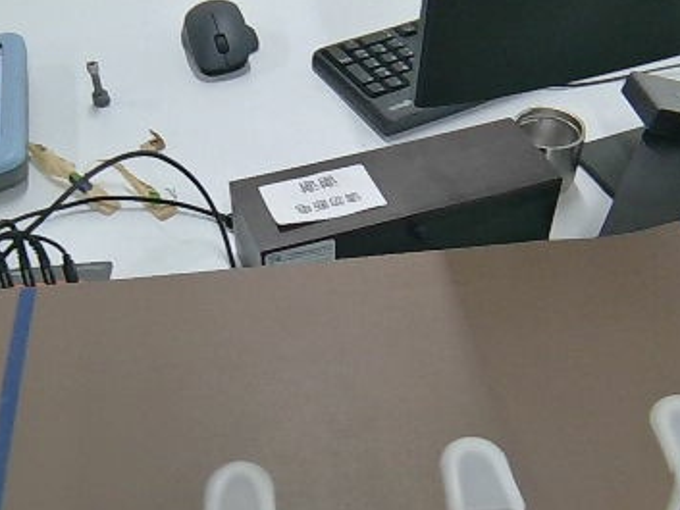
Is it the case that pixel [182, 251] lies farther from the camera than pixel [210, 43]?
a. Yes
b. No
=> b
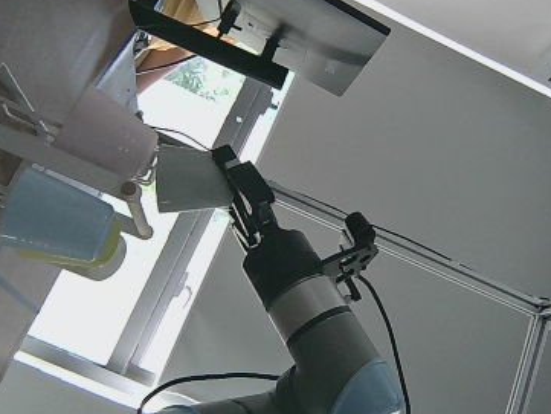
Is it the case that pixel [112, 107] lies farther from the camera than pixel [502, 89]?
a. Yes
b. No
=> b
